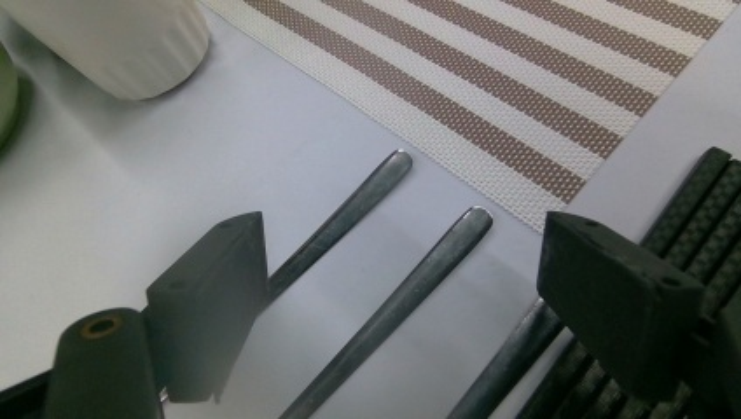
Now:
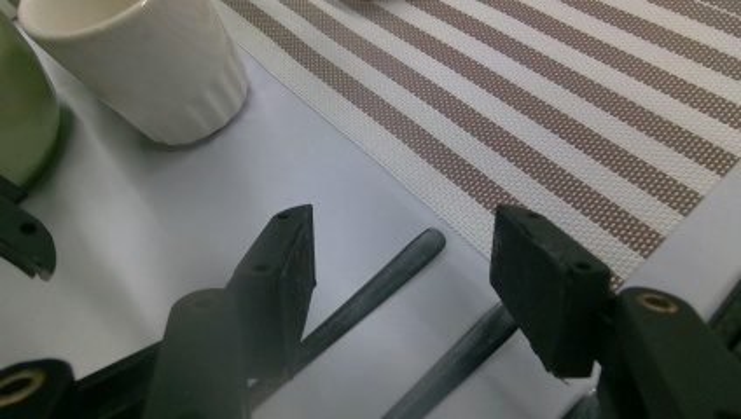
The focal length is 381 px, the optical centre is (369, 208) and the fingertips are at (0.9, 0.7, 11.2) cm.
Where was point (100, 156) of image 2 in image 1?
[65, 118]
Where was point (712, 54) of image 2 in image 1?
out of view
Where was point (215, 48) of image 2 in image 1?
[170, 1]
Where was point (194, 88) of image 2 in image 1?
[151, 35]
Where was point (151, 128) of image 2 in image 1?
[111, 83]
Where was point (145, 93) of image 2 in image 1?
[99, 39]
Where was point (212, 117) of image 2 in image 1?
[173, 68]
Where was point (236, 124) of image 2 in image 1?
[201, 76]
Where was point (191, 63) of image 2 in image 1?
[144, 6]
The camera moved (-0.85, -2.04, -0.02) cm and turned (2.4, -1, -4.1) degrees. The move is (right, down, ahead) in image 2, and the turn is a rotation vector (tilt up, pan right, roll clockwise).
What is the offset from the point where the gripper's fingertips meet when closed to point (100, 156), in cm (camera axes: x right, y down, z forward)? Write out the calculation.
Match in image 1: (65, 118)
Lens distortion: small
With the camera's turn undone = (65, 118) rotated by (-2.4, 1, 4.1) degrees = (85, 115)
Disparity in y = 115 - 156 = -41 px
Pixels from centre = 115 - 208 = -93 px
Depth = (focal length × move down - pixels from centre × move ahead) / disparity = (381 × (-2.04) - (-93) × (-0.02)) / (-41) = (-777.24 - 1.86) / (-41) = -779.1 / (-41) = 19.0 cm
Right of the camera ≈ -13.6 cm
Down from the camera ≈ -2.6 cm
Offset = (right, down, depth) - fingertips = (-13.6, -2.6, 19.0) - (0.9, 0.7, 11.2) = (-14.5, -3.3, 7.8) cm
Between the fingers? no
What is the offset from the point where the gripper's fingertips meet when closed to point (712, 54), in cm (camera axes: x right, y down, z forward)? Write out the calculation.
Match in image 1: out of view, so can't triangulate
Estimated depth ≈ 16.2 cm
Right of the camera = (x - centre x) × depth / focal length = (712 - 369) × 16.2 / 381 = 14.6 cm
Down from the camera = (y - centre y) × depth / focal length = (54 - 208) × 16.2 / 381 = -6.5 cm
Offset = (right, down, depth) - fingertips = (14.6, -6.5, 16.2) - (0.9, 0.7, 11.2) = (13.7, -7.2, 5.0) cm
Between the fingers? no
